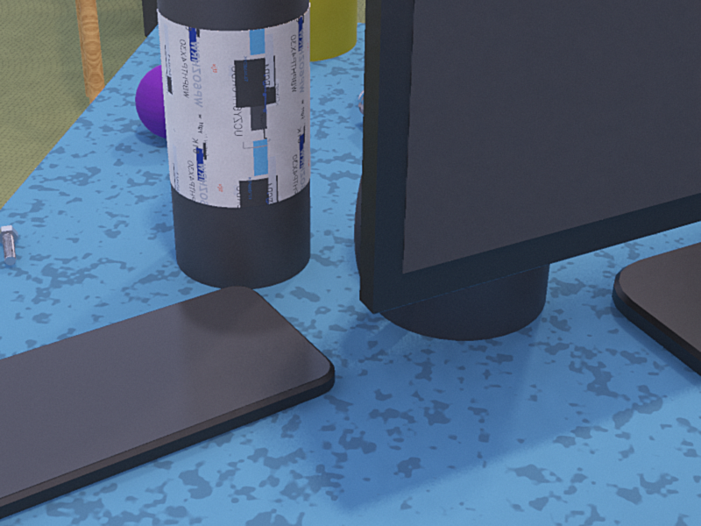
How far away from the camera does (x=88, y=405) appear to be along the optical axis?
42.0 cm

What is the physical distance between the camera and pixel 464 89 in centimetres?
30.6

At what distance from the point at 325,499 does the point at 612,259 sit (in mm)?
201

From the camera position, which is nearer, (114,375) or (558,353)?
(114,375)

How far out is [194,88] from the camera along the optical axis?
17.99 inches

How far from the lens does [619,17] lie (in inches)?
12.56

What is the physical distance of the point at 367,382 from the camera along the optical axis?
447mm

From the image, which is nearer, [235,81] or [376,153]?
[376,153]

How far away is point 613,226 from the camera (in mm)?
358

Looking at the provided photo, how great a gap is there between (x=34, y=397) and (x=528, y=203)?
19.7 centimetres

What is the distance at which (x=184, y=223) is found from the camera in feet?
1.627

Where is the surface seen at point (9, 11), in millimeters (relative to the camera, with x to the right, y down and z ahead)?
(-832, -612, 2871)

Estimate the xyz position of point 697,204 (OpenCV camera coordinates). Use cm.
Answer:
(11.0, -1.8, 37.2)

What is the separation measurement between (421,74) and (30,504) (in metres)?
0.196

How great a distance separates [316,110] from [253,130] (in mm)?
202

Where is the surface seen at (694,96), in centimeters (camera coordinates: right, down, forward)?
(10.1, -4.9, 34.7)

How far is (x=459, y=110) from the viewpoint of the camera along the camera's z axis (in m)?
0.308

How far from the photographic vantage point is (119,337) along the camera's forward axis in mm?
455

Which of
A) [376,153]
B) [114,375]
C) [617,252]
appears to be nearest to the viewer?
[376,153]

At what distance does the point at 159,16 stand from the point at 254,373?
0.143 m

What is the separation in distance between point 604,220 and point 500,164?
49mm

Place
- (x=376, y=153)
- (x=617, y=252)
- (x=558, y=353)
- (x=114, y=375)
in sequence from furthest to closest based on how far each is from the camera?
(x=617, y=252), (x=558, y=353), (x=114, y=375), (x=376, y=153)
